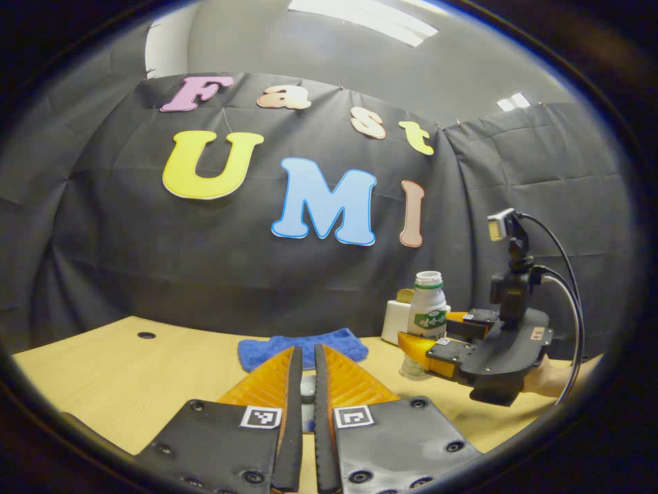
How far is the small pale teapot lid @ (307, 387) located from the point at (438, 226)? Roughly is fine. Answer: Taking depth into account, the small pale teapot lid @ (307, 387) and the point at (438, 226) are 1012mm apart.
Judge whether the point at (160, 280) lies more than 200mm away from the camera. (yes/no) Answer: yes
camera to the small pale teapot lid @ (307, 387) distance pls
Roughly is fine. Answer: The small pale teapot lid @ (307, 387) lies at roughly 88mm from the camera.
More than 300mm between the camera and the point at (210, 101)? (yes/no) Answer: yes
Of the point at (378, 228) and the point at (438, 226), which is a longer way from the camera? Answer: For the point at (378, 228) versus the point at (438, 226), the deeper object is the point at (438, 226).
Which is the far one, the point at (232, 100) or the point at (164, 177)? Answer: Between the point at (232, 100) and the point at (164, 177), the greater distance from the camera belongs to the point at (232, 100).
